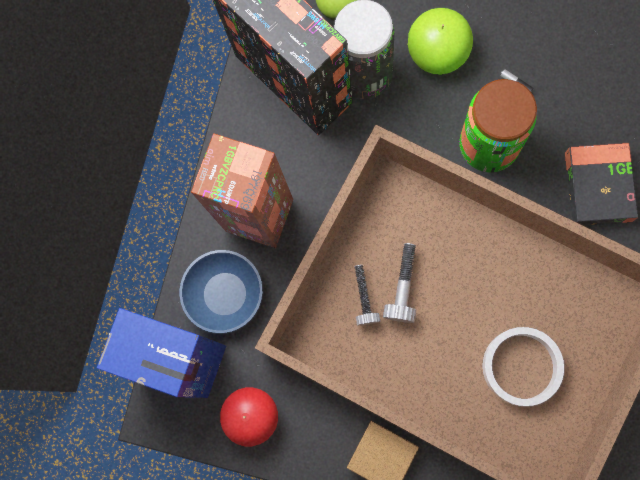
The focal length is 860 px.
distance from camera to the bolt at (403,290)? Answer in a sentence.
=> The bolt at (403,290) is at a depth of 103.0 cm.
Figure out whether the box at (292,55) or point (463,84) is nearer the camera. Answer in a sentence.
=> Between point (463,84) and the box at (292,55), the one closer to the camera is the box at (292,55).
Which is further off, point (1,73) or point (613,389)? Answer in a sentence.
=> Of the pair point (1,73) and point (613,389), the one farther out is point (1,73).
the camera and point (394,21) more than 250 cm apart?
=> Nope.
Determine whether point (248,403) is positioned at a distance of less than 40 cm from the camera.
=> Nope.
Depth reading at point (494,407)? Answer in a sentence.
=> Looking through the camera, point (494,407) is about 102.4 cm away.
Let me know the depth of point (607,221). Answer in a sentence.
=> Relative to the camera, point (607,221) sits at a depth of 104.6 cm.
